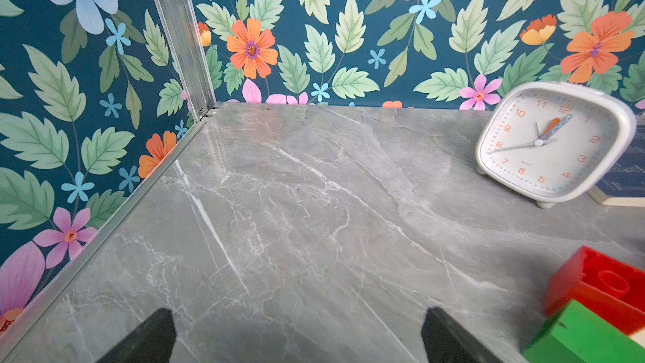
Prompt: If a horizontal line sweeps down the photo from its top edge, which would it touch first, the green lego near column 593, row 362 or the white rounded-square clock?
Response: the white rounded-square clock

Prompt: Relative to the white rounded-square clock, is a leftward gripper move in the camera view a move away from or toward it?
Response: away from

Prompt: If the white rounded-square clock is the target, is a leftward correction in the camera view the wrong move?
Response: yes

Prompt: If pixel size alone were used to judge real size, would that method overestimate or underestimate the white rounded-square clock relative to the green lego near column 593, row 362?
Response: underestimate

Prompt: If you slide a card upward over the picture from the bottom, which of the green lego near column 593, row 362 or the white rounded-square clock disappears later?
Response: the white rounded-square clock

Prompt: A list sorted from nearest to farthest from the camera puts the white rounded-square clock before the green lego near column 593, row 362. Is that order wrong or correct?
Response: wrong

